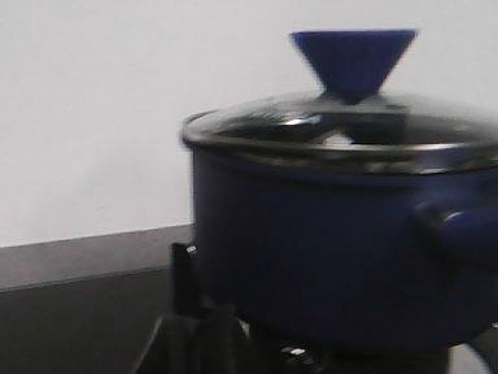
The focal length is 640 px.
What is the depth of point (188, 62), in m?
0.562
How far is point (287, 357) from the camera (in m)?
0.289
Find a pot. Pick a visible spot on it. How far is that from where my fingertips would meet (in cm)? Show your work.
Where the fingertips would meet: pixel (195, 362), depth ≈ 11.6 cm
Pot: pixel (362, 225), depth ≈ 25.2 cm
Forward = object depth - fingertip depth = 25.2 - 11.6 = 13.6 cm
Right of the fingertips ≈ 6.5 cm
Down from the fingertips ≈ -1.5 cm
Total distance = √(forward² + right² + down²) = √(13.6² + 6.5² + (-1.5)²) = 15.1 cm
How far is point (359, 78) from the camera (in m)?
0.301
